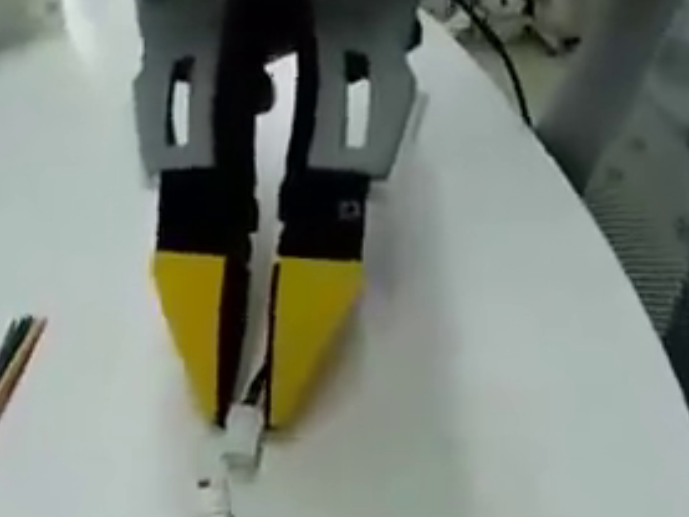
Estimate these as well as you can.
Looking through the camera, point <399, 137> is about 13.5 centimeters away.
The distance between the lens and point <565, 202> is 24.2 centimeters.
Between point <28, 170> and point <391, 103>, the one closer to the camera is point <391, 103>.
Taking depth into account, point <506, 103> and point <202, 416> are 28.2 centimeters apart.
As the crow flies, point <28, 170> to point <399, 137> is 24.5 centimeters.
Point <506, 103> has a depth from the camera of 33.1 centimeters.
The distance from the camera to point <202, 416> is 14.9 centimeters.
